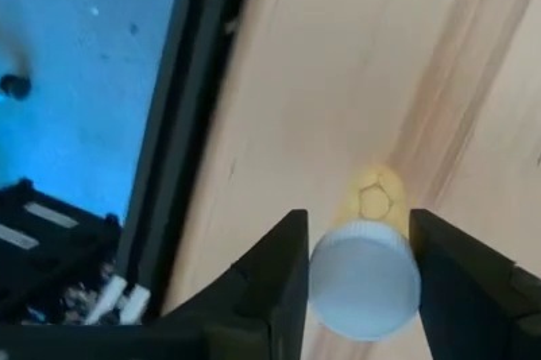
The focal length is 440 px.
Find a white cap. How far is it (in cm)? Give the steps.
Location: (366, 279)
Edges: (364, 220), (364, 340)
Size in the image = 340 - 220 = 120 px
True size: about 2.7 cm
Distance from the camera = focal length * true size / size in the image = 440 * 2.7 / 120 = 9.9 cm
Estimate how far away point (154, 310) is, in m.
0.205
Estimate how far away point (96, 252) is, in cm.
34.8
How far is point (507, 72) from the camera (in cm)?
15.2
